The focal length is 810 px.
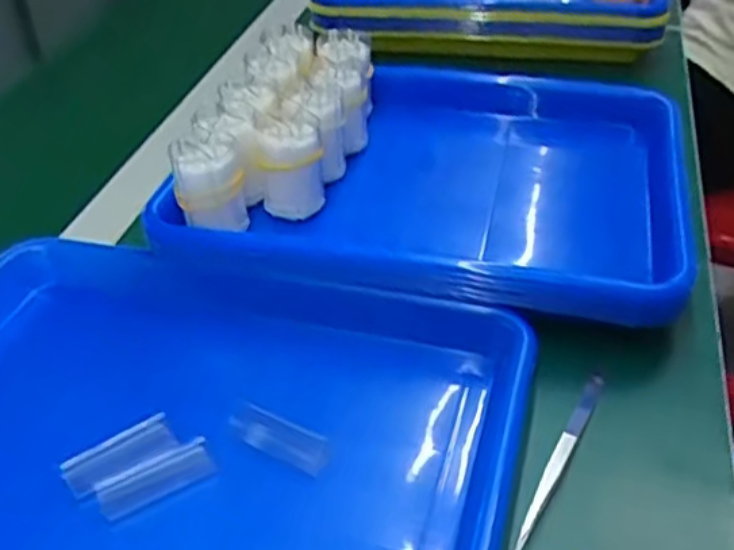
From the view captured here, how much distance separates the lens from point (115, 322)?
0.50m

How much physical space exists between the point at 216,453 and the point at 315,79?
280 millimetres

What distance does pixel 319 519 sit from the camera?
38.1 cm

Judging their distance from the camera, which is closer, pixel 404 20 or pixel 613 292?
pixel 613 292

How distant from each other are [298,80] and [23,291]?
8.98 inches

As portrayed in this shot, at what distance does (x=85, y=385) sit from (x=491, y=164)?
1.096 ft

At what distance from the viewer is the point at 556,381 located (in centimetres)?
50.9

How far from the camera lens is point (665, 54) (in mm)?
846

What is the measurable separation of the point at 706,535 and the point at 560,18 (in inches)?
19.04

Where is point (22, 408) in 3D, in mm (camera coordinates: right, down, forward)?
(-195, 76, 469)

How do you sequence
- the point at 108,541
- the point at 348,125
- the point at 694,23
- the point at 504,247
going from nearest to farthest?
the point at 108,541, the point at 504,247, the point at 348,125, the point at 694,23

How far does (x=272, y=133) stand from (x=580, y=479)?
0.40 metres

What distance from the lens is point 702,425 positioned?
64.4 cm

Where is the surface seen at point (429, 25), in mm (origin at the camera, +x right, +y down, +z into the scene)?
(60, -239, 780)

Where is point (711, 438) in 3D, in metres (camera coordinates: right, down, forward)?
(0.280, 0.133, 0.645)

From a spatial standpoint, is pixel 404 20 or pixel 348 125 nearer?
pixel 348 125

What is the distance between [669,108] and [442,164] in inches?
7.43

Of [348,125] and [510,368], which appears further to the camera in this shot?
[348,125]

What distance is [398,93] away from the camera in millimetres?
666

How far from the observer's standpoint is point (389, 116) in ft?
2.14

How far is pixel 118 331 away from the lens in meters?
0.49

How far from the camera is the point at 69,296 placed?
511 millimetres

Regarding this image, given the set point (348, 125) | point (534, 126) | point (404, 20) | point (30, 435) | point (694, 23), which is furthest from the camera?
point (694, 23)
